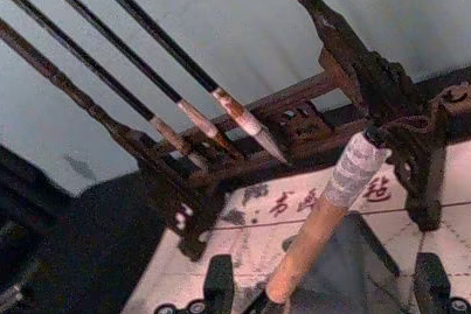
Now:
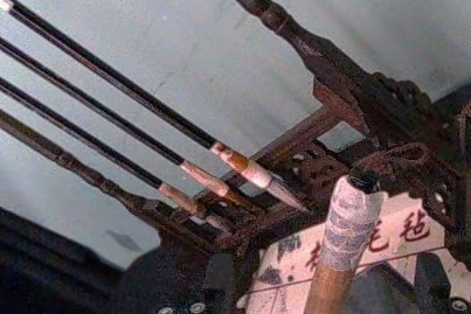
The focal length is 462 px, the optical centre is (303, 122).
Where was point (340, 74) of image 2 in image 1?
[347, 47]
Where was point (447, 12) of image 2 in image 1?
[439, 8]
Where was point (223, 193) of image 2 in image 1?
[212, 134]
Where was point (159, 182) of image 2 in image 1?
[151, 115]
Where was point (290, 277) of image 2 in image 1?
[254, 220]
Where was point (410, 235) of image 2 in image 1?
[373, 196]
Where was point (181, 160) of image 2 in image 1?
[179, 98]
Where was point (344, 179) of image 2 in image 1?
[360, 134]
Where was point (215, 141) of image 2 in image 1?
[217, 86]
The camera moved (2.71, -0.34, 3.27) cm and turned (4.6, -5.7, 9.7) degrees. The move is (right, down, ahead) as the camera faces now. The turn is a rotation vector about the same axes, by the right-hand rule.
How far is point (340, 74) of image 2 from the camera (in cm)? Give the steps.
Match in image 1: (347, 47)
Lens distortion: small
Without the rotation = (347, 47) rotated by (-4.6, 5.7, -9.7) degrees = (383, 74)
Disparity in x = 383 - 340 = 43 px
Pixels from centre = 383 - 303 = 80 px
Depth = (focal length * move right - pixels from centre * move ahead) / disparity = (462 * 2.71 - 80 * 3.27) / 43 = (1252.02 - 261.6) / 43 = 990.42 / 43 = 23.0 cm
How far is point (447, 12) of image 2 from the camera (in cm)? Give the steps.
Match in image 1: (439, 8)
Lens distortion: small
Without the rotation = (439, 8) rotated by (-4.6, 5.7, -9.7) degrees = (469, 18)
Disparity in x = 469 - 447 = 22 px
Pixels from centre = 469 - 303 = 166 px
Depth = (focal length * move right - pixels from centre * move ahead) / disparity = (462 * 2.71 - 166 * 3.27) / 22 = (1252.02 - 542.82) / 22 = 709.2 / 22 = 32.2 cm
